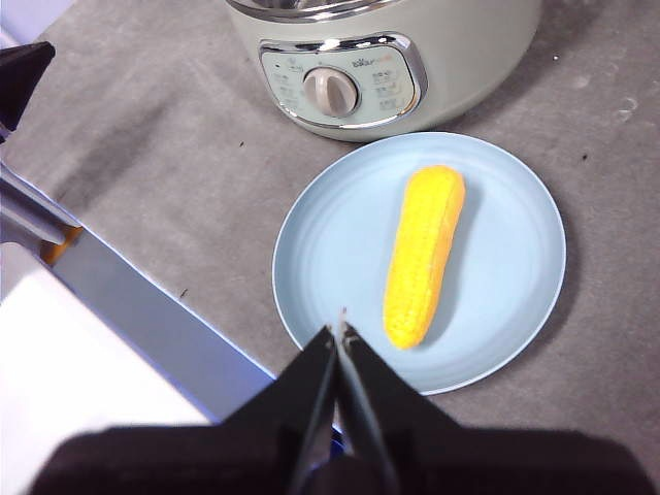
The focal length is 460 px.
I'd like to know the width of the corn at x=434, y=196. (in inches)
around 1.4 inches
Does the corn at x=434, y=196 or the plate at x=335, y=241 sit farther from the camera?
the plate
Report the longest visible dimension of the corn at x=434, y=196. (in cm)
around 12.9 centimeters
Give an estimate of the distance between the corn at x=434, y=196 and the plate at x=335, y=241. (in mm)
around 89 millimeters
